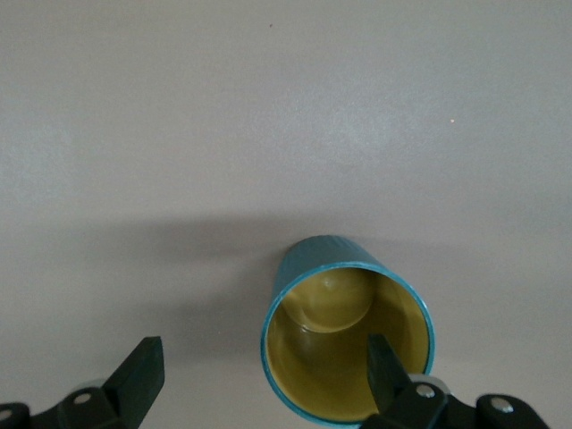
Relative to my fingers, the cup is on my right.
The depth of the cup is 24.6 cm.
